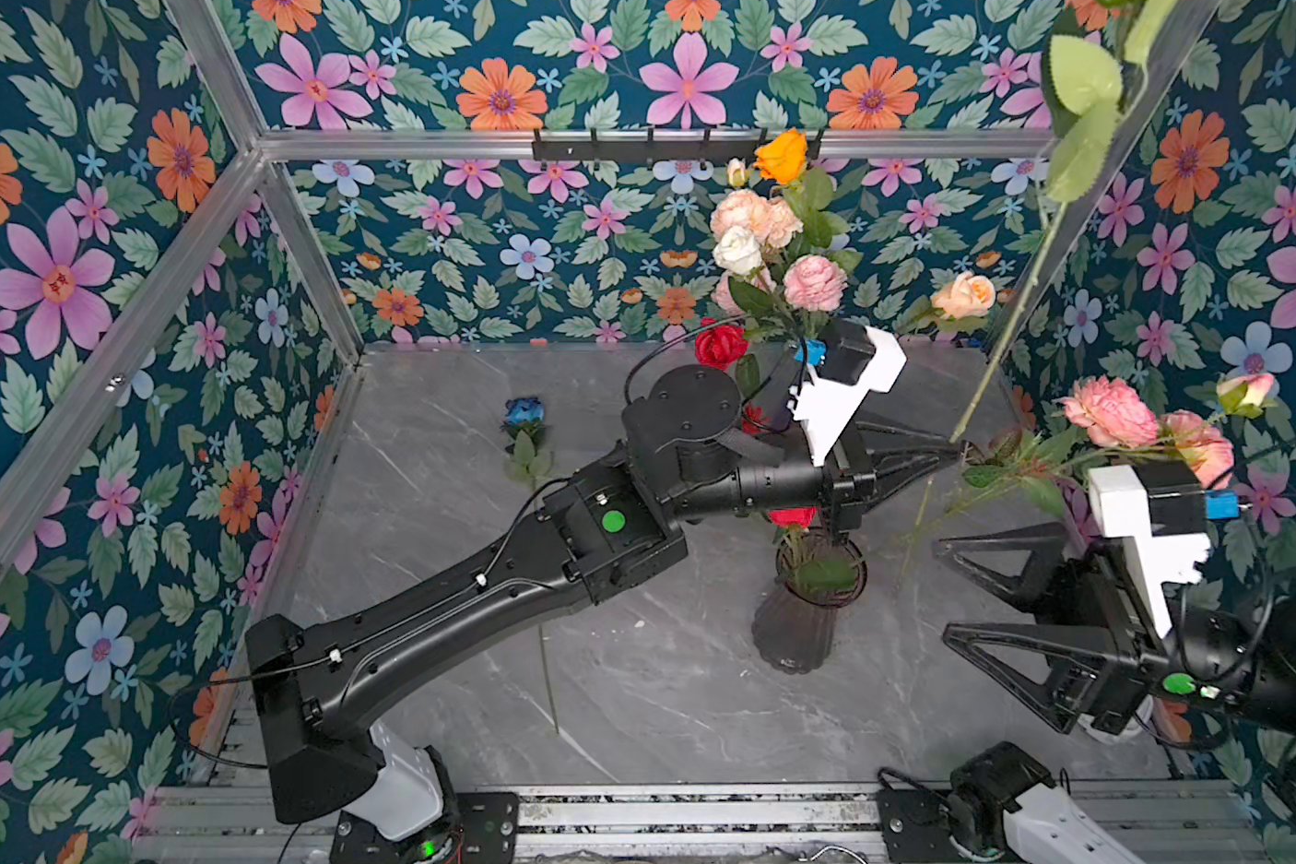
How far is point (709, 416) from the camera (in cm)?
40.1
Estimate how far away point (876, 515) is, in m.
0.47
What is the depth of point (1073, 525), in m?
1.05
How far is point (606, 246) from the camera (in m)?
1.10
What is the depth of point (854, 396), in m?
0.42
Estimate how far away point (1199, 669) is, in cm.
37.1
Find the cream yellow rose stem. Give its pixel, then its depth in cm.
(961, 306), 68.6 cm
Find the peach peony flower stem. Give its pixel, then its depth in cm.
(775, 220), 84.9 cm
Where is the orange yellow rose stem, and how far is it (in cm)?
(783, 156), 82.3 cm
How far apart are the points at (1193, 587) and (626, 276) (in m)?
0.89
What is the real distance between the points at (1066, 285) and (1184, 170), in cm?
25.2
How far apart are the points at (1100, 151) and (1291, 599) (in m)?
0.25
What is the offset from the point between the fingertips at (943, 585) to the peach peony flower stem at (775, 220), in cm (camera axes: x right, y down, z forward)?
-2.2, -34.9, 42.2
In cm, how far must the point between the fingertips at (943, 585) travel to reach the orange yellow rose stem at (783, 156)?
57.8
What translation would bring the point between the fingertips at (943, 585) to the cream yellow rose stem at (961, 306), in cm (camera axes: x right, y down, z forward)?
13.5, -21.6, 25.9
